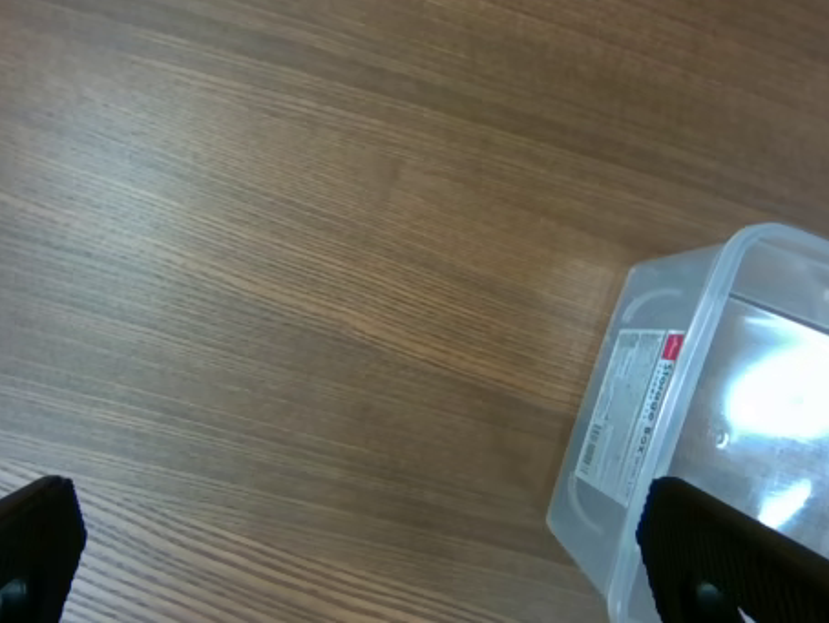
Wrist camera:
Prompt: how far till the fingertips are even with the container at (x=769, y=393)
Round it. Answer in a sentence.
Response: The gripper's remaining advance to be level with the container at (x=769, y=393) is 22 cm.

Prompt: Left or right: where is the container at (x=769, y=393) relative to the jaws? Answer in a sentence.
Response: To grasp the container at (x=769, y=393), the jaws have to slide right.

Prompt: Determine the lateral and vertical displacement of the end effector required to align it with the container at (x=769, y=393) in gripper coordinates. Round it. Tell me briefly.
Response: Shift 24 cm to the right and 13 cm down.

